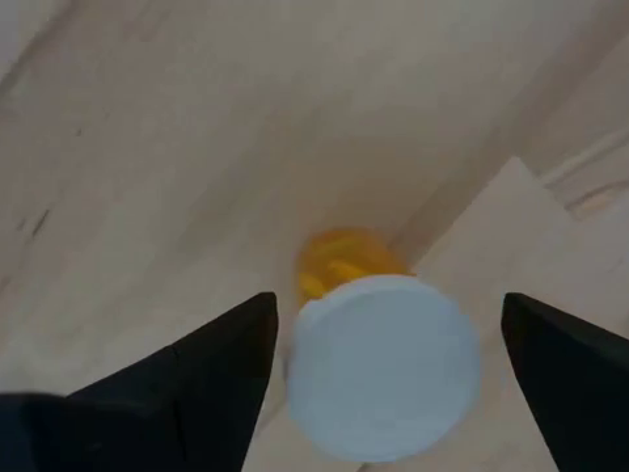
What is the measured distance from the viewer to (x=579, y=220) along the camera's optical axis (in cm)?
15.8

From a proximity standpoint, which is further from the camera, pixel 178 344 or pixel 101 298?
pixel 101 298

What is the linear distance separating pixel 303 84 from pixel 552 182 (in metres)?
0.100

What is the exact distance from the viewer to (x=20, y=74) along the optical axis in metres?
0.134

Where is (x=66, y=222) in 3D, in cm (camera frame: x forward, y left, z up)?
(14.6, 8.0, 0.4)

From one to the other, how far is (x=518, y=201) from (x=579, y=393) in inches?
3.85

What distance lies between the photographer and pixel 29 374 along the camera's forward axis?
158 mm

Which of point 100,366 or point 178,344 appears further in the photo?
point 100,366

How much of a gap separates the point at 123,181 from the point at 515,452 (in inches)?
7.80

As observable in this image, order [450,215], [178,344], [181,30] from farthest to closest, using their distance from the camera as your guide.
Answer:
1. [450,215]
2. [181,30]
3. [178,344]

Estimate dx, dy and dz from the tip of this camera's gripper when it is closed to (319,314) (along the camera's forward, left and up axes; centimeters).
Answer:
(-1.8, 2.0, 0.4)

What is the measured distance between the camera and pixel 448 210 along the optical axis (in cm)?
15.4

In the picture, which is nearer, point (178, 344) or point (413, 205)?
point (178, 344)

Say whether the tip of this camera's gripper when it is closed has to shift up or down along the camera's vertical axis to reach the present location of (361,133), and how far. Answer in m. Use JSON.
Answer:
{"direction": "up", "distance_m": 0.055}

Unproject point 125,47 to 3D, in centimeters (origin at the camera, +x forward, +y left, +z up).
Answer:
(13.4, 5.7, 5.7)

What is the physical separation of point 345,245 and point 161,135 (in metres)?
0.070

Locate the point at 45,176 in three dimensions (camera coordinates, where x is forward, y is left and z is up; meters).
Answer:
(0.142, 0.084, 0.019)

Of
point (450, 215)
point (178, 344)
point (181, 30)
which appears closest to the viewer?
point (178, 344)

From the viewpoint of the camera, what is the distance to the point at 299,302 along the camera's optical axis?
0.159 meters

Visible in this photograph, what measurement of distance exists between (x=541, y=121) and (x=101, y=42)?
14.8 centimetres

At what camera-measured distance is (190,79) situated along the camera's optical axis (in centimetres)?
13.7

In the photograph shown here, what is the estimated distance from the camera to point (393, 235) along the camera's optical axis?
15.5 centimetres

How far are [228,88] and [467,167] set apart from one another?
8.6 cm

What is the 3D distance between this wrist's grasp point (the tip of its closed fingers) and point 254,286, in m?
0.064

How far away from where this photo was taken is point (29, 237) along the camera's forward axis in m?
0.146

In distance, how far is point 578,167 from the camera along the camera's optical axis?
153 mm

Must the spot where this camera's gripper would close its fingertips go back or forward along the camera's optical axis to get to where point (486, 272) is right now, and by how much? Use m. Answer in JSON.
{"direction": "forward", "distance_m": 0.053}
